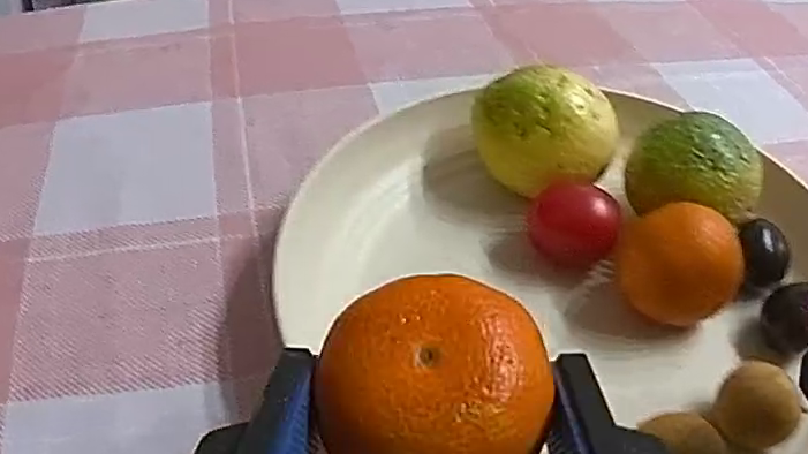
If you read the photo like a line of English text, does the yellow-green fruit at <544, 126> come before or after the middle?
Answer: After.
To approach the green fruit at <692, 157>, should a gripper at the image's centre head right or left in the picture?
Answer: Right.
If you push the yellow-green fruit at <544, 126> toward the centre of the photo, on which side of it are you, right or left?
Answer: Right.
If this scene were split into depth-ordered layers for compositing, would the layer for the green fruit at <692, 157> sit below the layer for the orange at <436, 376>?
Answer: Yes.
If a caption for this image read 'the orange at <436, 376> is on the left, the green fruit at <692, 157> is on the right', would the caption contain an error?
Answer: No.
